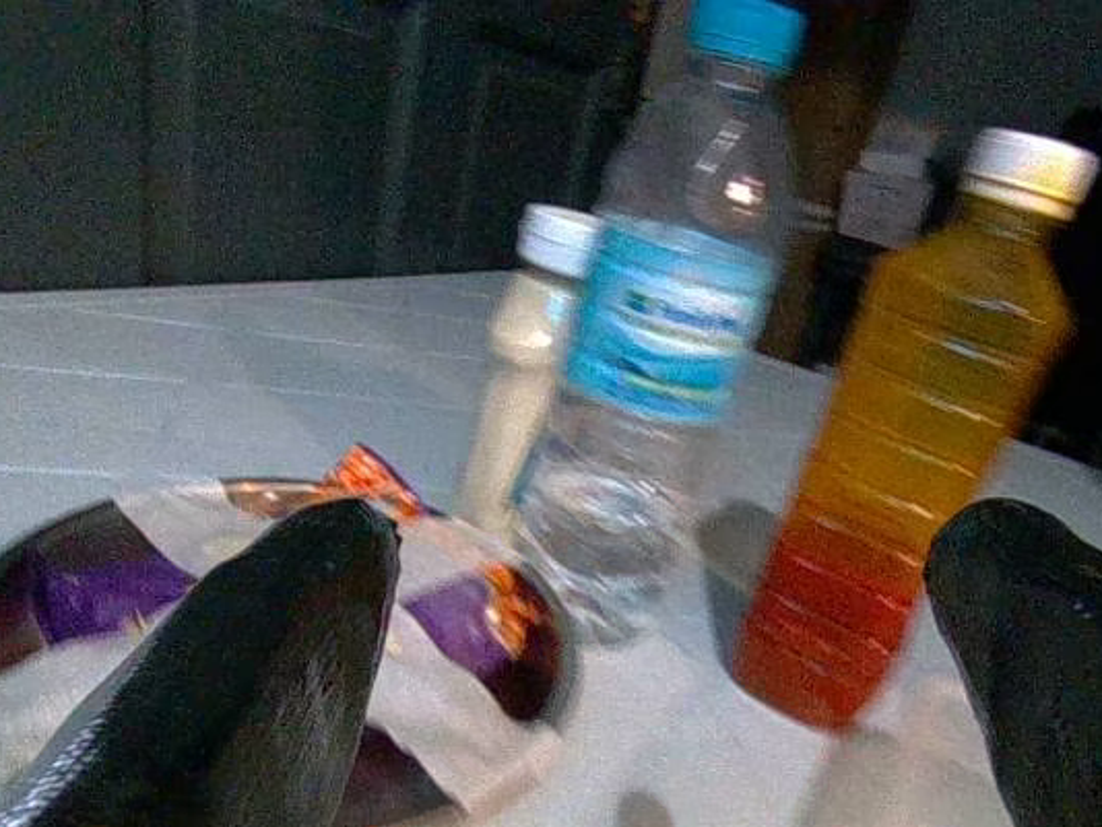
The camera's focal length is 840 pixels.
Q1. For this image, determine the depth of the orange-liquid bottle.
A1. Its depth is about 222 millimeters.

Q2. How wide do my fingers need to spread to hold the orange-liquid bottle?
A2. About 47 millimeters across.

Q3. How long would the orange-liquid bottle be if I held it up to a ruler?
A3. It's 184 millimeters long.

